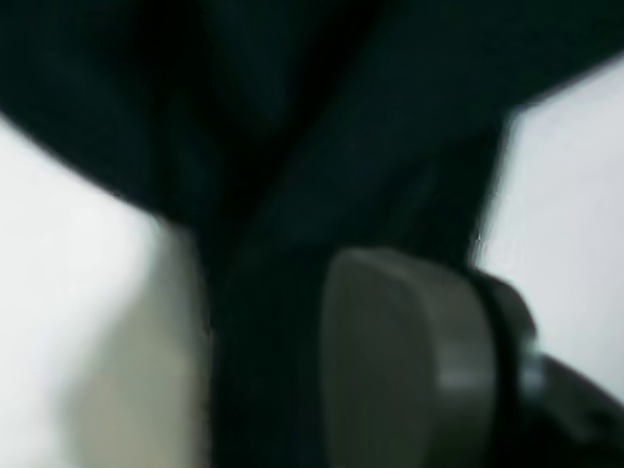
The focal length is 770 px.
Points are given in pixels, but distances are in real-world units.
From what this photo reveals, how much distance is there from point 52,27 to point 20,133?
1.02 inches

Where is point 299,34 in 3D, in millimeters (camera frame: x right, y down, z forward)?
(-4, -45, 188)

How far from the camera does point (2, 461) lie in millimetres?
150

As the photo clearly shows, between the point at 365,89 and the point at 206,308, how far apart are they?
0.194 ft

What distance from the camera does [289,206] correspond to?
0.173m

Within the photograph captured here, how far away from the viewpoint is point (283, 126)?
0.593ft

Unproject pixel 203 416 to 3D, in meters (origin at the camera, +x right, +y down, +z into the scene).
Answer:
(-0.023, 0.040, 0.164)

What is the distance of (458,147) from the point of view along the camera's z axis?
186mm

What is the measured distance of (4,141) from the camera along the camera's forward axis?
17.8 cm

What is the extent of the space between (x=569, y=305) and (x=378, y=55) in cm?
6.9

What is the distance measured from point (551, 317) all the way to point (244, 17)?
0.096 m

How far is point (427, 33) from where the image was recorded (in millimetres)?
188

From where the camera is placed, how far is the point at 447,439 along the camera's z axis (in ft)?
0.258

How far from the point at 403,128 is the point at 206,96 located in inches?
1.75

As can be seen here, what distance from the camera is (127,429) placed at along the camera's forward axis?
6.25 inches

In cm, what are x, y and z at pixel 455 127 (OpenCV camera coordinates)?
(3.0, -2.3, 18.6)

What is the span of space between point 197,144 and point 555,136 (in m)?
0.082

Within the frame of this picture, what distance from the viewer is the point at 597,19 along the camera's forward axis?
0.200 metres
